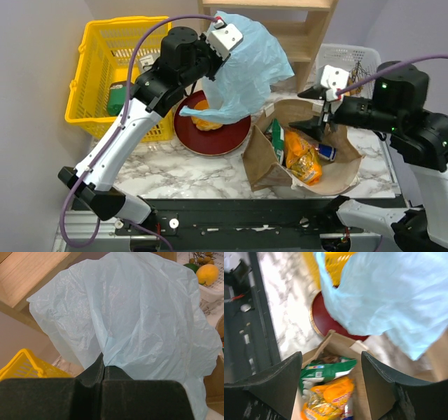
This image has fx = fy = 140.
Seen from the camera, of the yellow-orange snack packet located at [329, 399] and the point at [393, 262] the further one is the yellow-orange snack packet located at [329, 399].
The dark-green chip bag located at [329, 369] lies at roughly 39 centimeters from the camera.
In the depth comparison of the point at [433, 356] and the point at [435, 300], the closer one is the point at [435, 300].
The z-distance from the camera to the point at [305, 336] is 57 centimeters.
